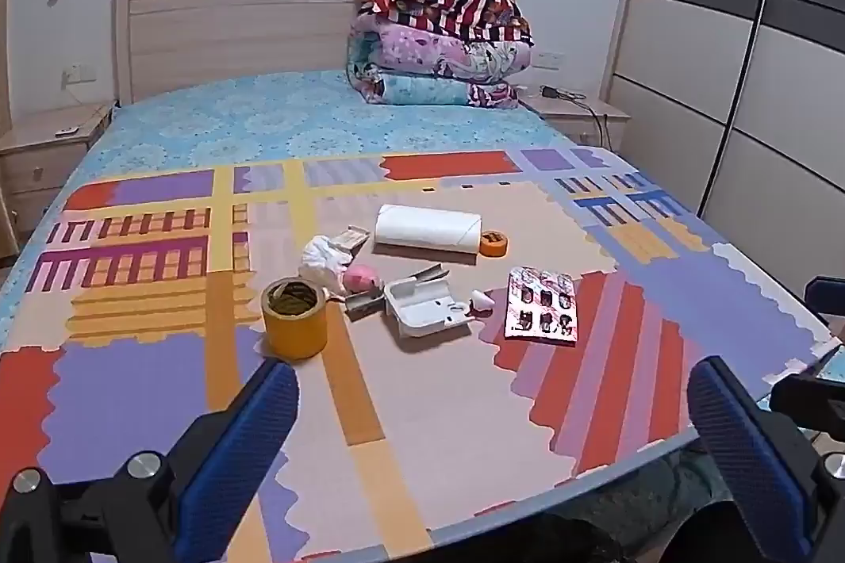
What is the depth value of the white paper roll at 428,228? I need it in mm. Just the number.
457
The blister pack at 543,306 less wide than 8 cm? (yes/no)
yes
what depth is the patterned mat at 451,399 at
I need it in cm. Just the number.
32.5
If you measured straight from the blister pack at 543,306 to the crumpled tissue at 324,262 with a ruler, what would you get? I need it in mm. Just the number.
190
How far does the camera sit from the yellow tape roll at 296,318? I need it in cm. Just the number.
31.1
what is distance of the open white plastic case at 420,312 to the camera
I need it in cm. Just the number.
39.1
